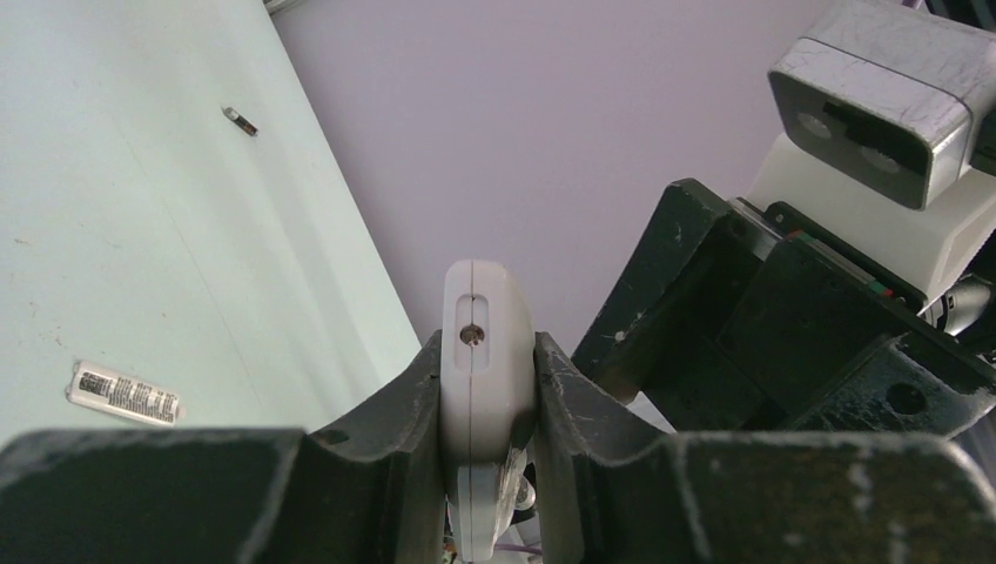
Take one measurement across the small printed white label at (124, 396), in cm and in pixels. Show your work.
True size: about 2.1 cm
Opposite edges: (119, 415), (131, 377)
Size in pixels = sqrt((131 - 119)^2 + (415 - 377)^2) = 40 px
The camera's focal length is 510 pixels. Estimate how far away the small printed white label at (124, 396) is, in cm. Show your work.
Distance from the camera = focal length * true size / size in pixels = 510 * 2.1 / 40 = 26.8 cm
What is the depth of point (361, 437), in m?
0.076
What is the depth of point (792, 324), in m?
0.150
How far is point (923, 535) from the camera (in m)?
0.030
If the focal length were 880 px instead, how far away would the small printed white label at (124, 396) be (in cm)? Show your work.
Distance from the camera = focal length * true size / size in pixels = 880 * 2.1 / 40 = 46.2 cm
